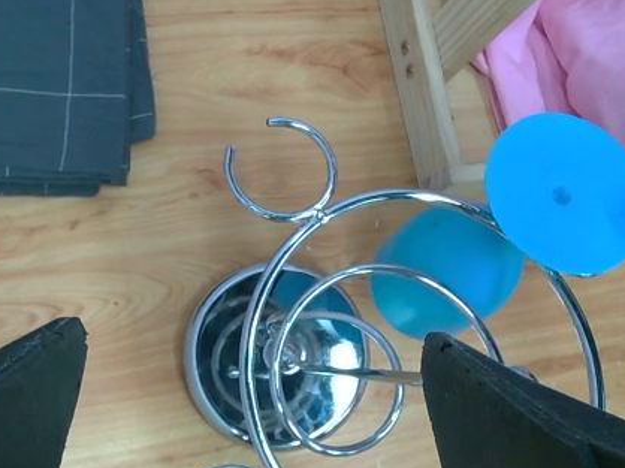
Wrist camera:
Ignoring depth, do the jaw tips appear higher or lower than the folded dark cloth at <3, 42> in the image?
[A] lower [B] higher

[A]

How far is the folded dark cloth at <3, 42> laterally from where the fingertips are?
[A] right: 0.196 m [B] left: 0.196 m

[B]

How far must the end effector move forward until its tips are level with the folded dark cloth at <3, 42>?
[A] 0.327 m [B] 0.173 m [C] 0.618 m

[A]

